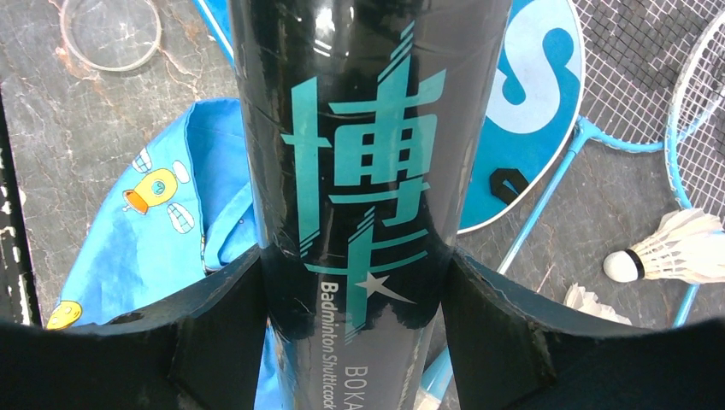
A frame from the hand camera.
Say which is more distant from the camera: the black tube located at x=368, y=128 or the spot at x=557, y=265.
spot at x=557, y=265

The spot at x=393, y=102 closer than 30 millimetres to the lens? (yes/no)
no

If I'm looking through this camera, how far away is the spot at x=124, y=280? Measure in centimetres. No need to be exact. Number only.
25

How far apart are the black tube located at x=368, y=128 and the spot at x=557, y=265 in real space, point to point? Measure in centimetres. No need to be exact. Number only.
31

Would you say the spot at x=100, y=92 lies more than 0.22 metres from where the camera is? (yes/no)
yes

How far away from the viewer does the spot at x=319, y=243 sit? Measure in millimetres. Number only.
91

